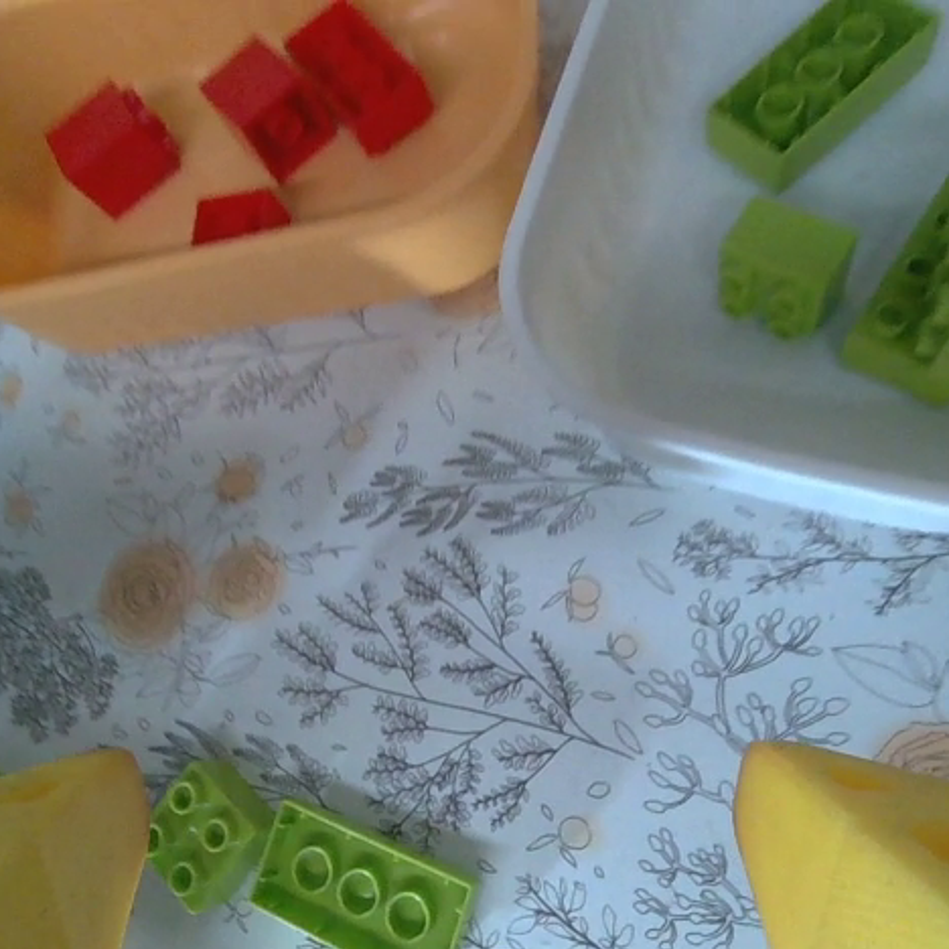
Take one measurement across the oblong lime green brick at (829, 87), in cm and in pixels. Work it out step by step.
Physical size ~ 3.5 cm
Opposite edges: (787, 39), (861, 122)
Size in pixels = sqrt((861 - 787)**2 + (122 - 39)**2) = 111 px
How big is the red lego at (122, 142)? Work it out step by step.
Physical size ~ 4.4 cm
Opposite edges: (73, 183), (155, 116)
Size in pixels = sqrt((155 - 73)**2 + (183 - 116)**2) = 106 px
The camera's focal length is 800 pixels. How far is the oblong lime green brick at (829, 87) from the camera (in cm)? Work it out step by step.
Depth = focal length * physical size / size in pixels = 800 * 3.5 / 111 = 25.2 cm
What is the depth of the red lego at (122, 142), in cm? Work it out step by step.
Depth = focal length * physical size / size in pixels = 800 * 4.4 / 106 = 33.2 cm
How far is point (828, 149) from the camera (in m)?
0.254
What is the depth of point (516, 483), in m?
0.261
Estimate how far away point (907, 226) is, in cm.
24.2
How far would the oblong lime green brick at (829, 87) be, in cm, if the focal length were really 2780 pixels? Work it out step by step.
Depth = focal length * physical size / size in pixels = 2780 * 3.5 / 111 = 87.7 cm
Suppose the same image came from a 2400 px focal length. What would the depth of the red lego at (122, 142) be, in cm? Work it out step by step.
Depth = focal length * physical size / size in pixels = 2400 * 4.4 / 106 = 99.6 cm
